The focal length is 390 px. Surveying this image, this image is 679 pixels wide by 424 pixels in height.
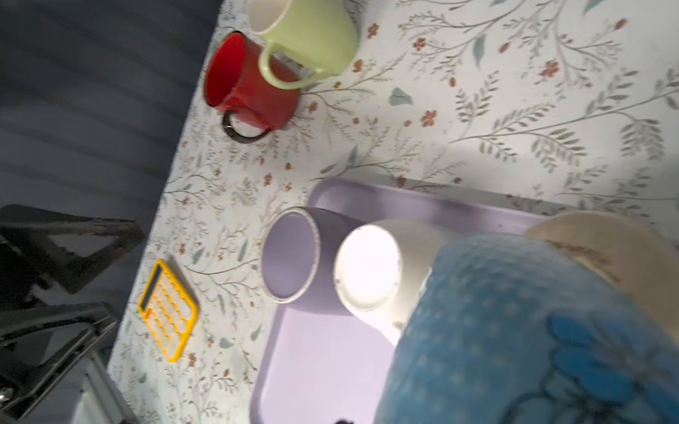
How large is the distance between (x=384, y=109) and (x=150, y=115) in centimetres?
52.9

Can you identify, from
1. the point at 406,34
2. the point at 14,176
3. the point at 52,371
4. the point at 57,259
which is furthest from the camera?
the point at 14,176

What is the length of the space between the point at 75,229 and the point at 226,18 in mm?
554

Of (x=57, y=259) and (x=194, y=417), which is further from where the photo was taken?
(x=194, y=417)

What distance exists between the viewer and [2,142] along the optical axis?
24.66 inches

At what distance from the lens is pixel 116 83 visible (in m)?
0.71

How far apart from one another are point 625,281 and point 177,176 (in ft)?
2.19

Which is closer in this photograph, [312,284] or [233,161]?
[312,284]

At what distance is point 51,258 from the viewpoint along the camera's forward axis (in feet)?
0.88

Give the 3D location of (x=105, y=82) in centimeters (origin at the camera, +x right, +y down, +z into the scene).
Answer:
(-39.0, -20.3, 69.7)

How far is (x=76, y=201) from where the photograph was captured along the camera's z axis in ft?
2.31

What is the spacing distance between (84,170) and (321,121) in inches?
18.59

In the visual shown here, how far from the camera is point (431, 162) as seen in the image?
1.145 ft

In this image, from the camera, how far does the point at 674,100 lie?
0.764 ft

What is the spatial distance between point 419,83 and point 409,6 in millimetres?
93

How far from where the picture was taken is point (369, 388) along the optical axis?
33.6 centimetres

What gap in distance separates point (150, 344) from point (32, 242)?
0.41 meters

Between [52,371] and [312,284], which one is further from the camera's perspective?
[312,284]

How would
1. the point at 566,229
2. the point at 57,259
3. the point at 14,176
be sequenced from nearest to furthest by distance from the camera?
1. the point at 566,229
2. the point at 57,259
3. the point at 14,176

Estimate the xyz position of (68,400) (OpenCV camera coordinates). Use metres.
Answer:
(-0.497, 0.329, 0.758)

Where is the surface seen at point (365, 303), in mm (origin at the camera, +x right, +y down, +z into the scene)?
(16, 52, 234)

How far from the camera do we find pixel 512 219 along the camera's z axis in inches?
11.01

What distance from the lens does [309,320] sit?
404 millimetres
